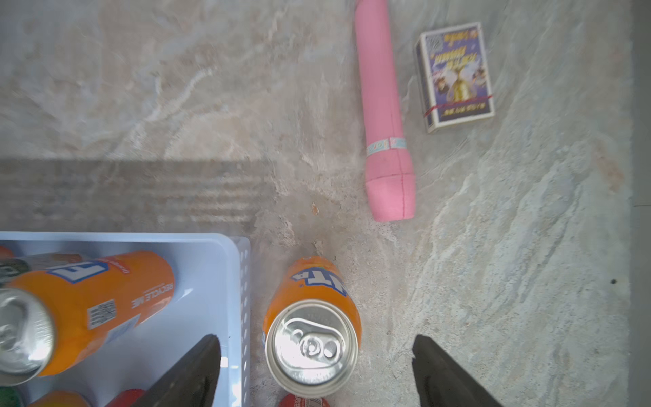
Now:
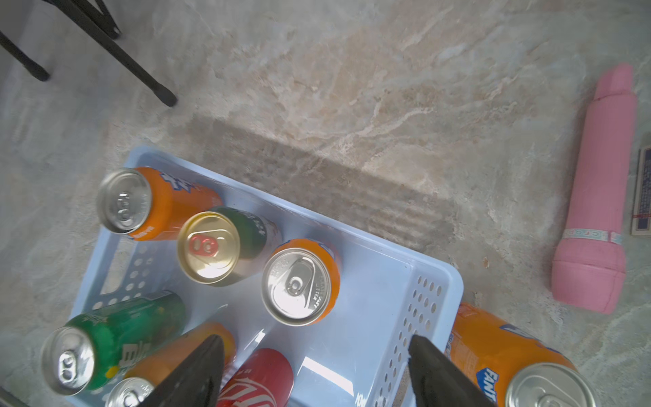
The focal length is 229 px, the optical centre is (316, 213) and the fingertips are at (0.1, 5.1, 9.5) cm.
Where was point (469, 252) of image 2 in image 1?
[297, 205]
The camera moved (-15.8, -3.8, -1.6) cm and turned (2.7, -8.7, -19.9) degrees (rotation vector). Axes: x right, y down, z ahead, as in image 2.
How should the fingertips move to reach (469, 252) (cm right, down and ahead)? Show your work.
Match in image 1: (297, 205)
Lens distortion: small
With the camera's turn undone = (297, 205) rotated by (-2.7, 8.7, 19.9) degrees = (333, 216)
Shift in x = 333 − 469 = -136 px
Pixels from centre = 333 − 316 = 17 px
Depth = (focal length × move right − pixels from centre × move ahead) ÷ shift = (229 × (-15.8) − 17 × (-1.6)) ÷ (-136) = (-3618.2 − (-27.2)) ÷ (-136) = -3591 ÷ (-136) = 26.4 cm
Right of the camera ≈ 17.7 cm
Down from the camera ≈ 4.2 cm
Offset = (right, down, depth) − fingertips = (17.7, 4.2, 26.4) − (0.1, 5.1, 9.5) = (17.6, -0.9, 16.9) cm
Between the fingers? no
